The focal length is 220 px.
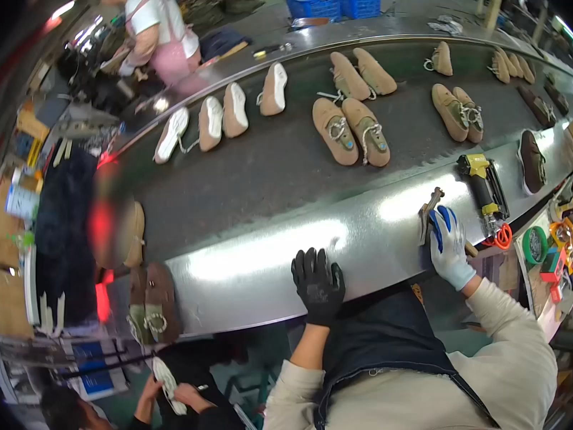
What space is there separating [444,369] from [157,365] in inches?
35.12

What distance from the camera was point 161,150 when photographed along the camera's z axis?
711mm

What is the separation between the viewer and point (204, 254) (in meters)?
0.564

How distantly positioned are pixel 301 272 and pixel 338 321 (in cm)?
18.4

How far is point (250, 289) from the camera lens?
0.509m

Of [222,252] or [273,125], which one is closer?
[222,252]

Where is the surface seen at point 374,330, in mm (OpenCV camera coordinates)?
(217, 285, 461)

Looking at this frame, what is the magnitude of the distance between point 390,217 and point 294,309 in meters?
0.313

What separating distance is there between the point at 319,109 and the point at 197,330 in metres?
0.721

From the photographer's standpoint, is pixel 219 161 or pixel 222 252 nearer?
pixel 222 252

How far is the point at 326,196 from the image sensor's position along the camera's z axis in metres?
0.567

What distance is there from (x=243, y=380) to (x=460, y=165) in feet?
4.652

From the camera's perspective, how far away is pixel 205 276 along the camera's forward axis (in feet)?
1.786

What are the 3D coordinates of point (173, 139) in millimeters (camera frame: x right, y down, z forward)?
(-436, -294, 737)

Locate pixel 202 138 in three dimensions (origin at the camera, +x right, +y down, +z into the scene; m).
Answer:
(-0.282, -0.258, 0.671)

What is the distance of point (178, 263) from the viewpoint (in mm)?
577

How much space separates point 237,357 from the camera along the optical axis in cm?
102.0

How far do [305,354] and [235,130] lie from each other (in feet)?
2.167

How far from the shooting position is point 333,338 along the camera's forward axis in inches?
18.87

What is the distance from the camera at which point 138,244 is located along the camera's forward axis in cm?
64.4
